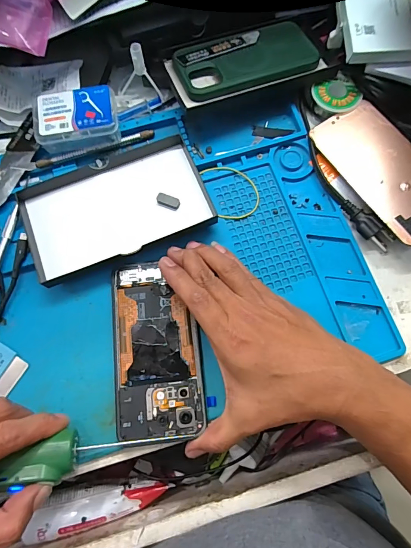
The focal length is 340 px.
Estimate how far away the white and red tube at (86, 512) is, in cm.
32.3
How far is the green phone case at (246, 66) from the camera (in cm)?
36.3
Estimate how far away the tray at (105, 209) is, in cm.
33.9
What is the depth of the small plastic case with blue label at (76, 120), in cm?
34.9
